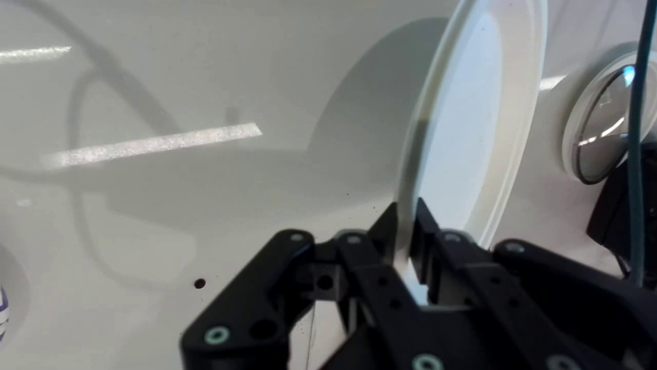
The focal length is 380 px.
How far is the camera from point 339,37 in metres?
0.27

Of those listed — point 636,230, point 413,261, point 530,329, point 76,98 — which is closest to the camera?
point 530,329

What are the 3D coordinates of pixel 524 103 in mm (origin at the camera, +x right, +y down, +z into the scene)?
(114, -50, 224)

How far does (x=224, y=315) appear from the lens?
0.297 feet

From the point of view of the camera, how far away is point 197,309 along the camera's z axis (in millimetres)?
330

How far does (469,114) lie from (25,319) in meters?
0.34

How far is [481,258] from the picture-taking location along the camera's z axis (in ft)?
0.38

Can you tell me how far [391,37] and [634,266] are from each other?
29.2cm

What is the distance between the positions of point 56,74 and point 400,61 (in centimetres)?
22.9

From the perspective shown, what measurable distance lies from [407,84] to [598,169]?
0.29m

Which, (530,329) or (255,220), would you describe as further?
(255,220)

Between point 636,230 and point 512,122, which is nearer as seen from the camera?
point 512,122

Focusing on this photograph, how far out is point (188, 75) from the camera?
24.3 centimetres

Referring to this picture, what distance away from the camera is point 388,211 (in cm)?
15.2

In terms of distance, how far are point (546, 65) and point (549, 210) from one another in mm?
197

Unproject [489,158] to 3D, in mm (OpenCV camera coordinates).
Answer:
(100, -18, 238)

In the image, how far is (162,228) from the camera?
0.932ft

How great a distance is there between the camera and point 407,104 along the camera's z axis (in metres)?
0.32

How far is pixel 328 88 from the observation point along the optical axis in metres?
0.28

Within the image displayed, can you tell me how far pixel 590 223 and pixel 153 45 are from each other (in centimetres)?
56.5

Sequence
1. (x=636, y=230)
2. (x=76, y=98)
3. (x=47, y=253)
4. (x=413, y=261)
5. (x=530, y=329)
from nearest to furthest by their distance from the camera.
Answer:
1. (x=530, y=329)
2. (x=413, y=261)
3. (x=76, y=98)
4. (x=47, y=253)
5. (x=636, y=230)

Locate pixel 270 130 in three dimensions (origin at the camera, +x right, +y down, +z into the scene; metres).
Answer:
(-0.046, -0.042, 0.282)

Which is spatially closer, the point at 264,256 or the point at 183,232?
the point at 264,256
